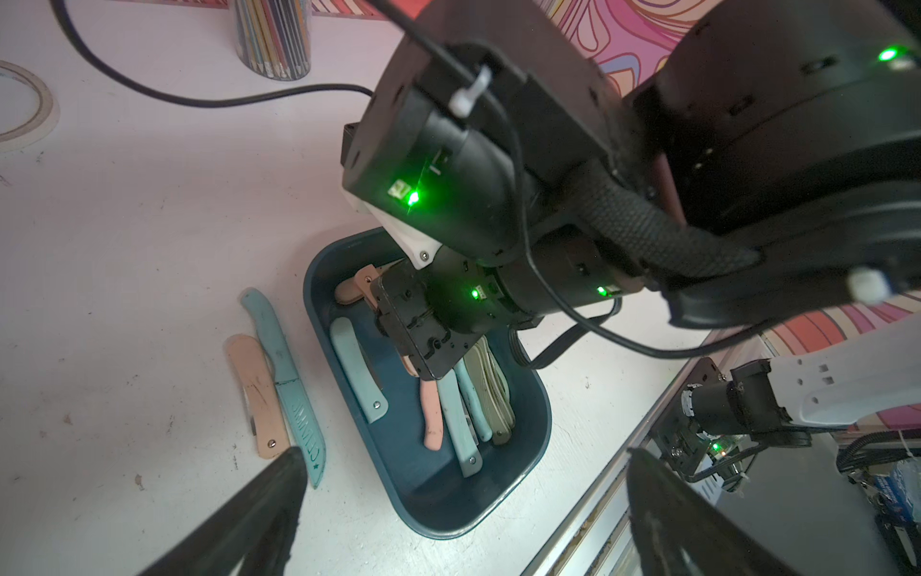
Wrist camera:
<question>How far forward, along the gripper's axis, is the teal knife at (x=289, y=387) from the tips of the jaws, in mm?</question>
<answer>~142 mm</answer>
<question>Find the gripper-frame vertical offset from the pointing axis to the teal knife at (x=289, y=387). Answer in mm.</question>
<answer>Down 107 mm</answer>
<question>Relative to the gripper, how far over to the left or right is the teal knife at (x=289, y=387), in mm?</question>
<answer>Left 144 mm</answer>
